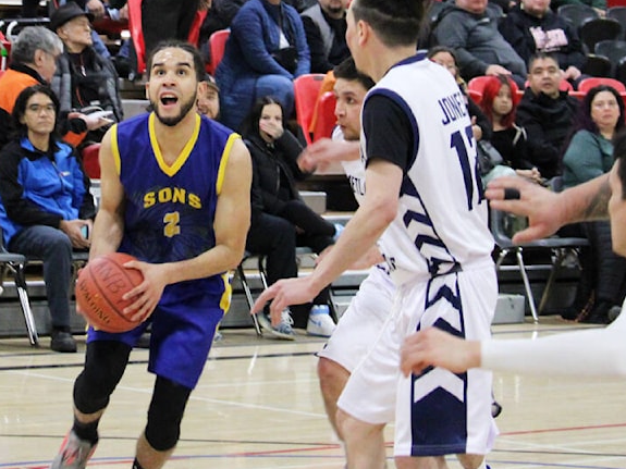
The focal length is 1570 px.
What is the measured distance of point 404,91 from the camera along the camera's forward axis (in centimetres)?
434

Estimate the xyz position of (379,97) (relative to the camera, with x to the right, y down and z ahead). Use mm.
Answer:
(184, -380, 4335)

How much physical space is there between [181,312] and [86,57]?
6.14 metres

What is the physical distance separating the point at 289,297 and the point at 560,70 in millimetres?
9040

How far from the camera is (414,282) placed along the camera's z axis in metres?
4.52

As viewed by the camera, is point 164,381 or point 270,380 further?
point 270,380

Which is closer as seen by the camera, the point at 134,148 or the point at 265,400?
the point at 134,148

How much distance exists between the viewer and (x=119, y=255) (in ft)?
17.4

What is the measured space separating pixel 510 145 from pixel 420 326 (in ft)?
25.8

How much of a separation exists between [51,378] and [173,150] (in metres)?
3.81

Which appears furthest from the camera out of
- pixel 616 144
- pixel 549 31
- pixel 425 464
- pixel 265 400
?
pixel 549 31

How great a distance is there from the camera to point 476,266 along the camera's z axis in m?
4.49

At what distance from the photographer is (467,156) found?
4485mm

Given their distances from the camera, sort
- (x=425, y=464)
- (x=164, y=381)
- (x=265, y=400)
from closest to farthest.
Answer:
(x=425, y=464)
(x=164, y=381)
(x=265, y=400)

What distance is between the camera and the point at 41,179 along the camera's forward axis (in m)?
10.3

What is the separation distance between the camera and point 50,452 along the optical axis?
272 inches

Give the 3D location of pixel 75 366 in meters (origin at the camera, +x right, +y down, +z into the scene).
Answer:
(-1.42, 0.79, 9.46)

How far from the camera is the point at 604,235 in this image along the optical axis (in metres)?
11.6

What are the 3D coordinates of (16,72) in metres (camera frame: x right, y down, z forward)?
(-1.96, -1.08, 10.52)

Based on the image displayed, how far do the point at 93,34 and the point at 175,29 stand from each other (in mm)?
676

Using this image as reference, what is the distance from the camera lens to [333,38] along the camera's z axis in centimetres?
1261

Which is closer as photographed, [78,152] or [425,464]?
[425,464]

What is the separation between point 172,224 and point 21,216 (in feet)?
16.1
